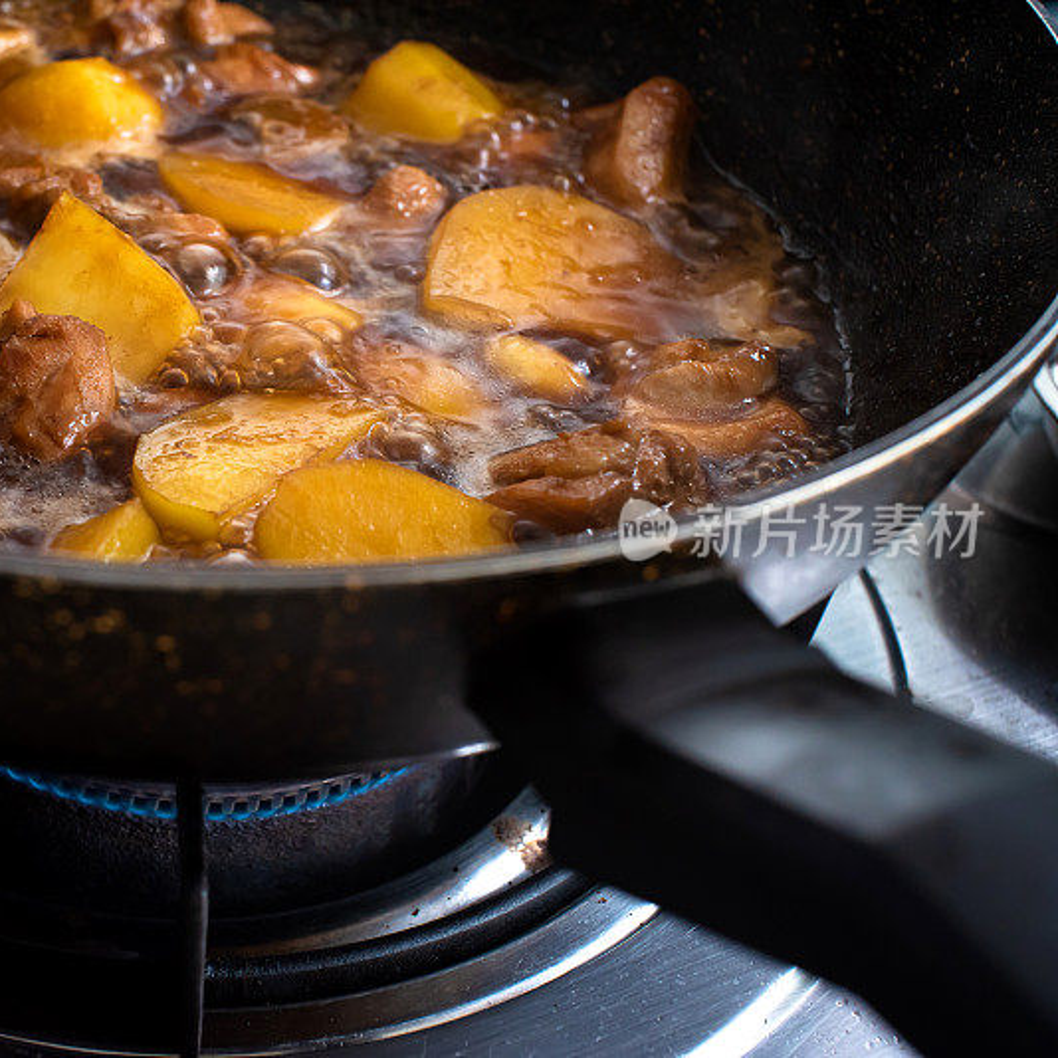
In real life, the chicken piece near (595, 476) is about 4.1 centimetres long.
